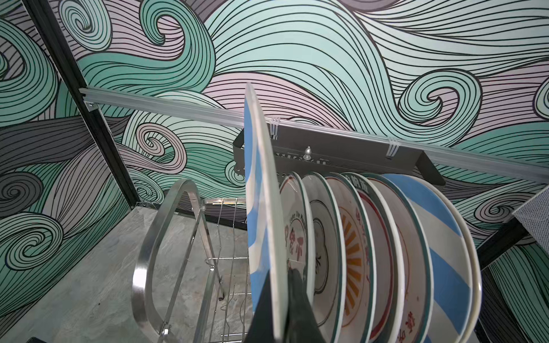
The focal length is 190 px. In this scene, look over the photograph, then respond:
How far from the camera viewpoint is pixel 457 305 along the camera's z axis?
160 mm

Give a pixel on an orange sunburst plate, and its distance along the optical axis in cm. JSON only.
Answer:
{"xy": [353, 252], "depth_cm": 19.4}

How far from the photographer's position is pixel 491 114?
1.288 ft

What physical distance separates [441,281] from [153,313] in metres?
0.269

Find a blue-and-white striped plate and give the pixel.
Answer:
(261, 183)

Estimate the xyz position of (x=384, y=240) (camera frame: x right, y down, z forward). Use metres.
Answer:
(0.092, 0.061, 0.174)

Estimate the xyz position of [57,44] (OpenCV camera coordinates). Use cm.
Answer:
(-53.9, -27.8, 46.1)

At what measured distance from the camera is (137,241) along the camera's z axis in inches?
24.31

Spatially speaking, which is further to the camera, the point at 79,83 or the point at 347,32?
the point at 79,83

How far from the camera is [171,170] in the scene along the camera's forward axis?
25.74 inches

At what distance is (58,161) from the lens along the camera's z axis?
51.4cm

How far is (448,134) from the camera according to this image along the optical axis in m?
0.429

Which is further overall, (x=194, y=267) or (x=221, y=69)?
(x=194, y=267)

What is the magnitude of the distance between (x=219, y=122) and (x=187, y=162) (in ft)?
0.747

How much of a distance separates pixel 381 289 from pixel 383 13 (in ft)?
1.337

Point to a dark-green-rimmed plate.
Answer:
(322, 246)

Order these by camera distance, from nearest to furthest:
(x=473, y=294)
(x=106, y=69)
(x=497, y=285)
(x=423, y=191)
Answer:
1. (x=473, y=294)
2. (x=423, y=191)
3. (x=106, y=69)
4. (x=497, y=285)

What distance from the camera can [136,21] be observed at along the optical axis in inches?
16.64

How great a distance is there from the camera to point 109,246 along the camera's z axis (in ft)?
1.965

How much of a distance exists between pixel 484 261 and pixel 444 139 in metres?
0.424
